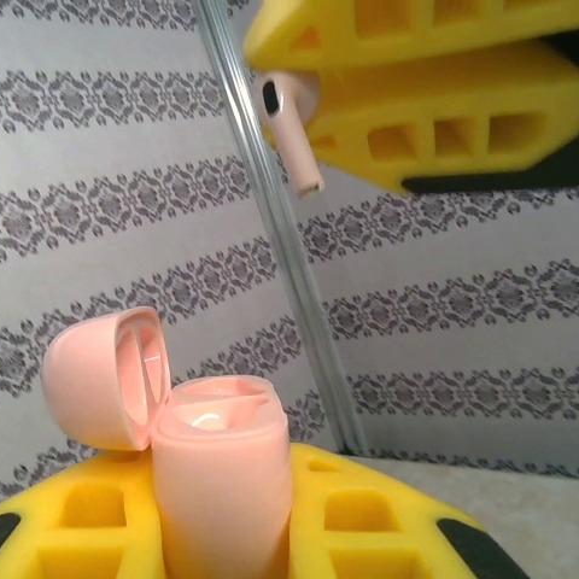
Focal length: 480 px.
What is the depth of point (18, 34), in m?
0.542
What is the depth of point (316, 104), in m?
0.099
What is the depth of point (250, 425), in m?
0.065
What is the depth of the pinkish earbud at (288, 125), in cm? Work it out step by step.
Physical size ≈ 2.2 cm
Edge pixels: (286, 71), (291, 182)
Apparent size = √((291 − 286)² + (182 − 71)²) = 111 px
Distance = focal length × physical size / apparent size = 480 × 2.2 / 111 = 9.5 cm
